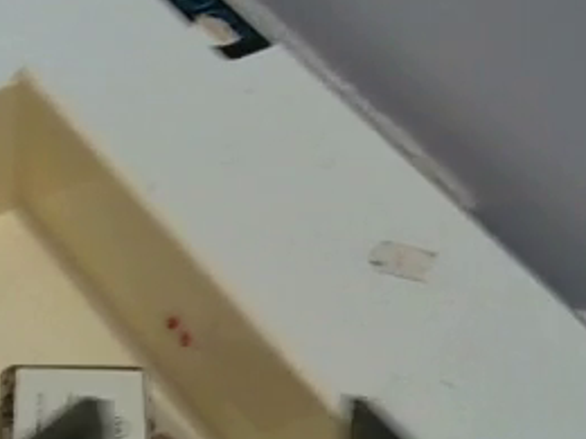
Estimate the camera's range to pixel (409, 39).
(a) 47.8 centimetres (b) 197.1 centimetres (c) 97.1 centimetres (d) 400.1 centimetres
a
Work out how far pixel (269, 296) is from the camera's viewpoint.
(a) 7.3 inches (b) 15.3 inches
b
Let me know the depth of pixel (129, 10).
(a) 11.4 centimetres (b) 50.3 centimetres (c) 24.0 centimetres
b
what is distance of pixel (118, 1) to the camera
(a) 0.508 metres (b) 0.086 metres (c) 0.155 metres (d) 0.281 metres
a
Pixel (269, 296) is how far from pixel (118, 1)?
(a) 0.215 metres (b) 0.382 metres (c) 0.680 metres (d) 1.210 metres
a
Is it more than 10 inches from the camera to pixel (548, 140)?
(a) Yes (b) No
a
